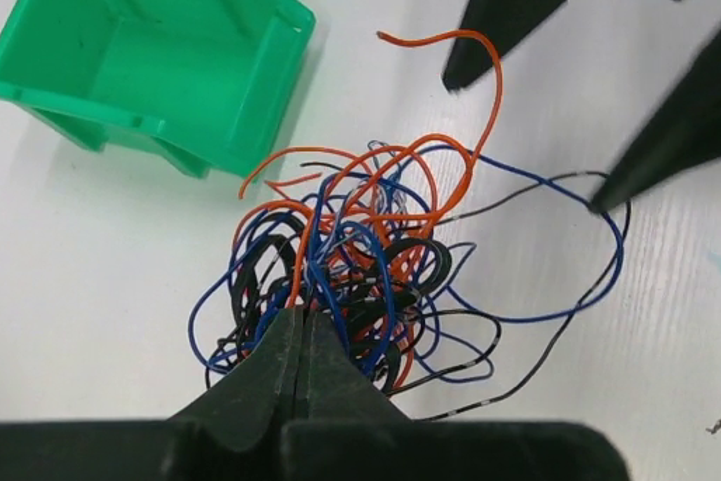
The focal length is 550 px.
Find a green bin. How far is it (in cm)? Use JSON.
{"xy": [163, 49], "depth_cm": 40.7}
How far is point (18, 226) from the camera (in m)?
0.404
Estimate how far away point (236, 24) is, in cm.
37.4
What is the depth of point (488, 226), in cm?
32.7
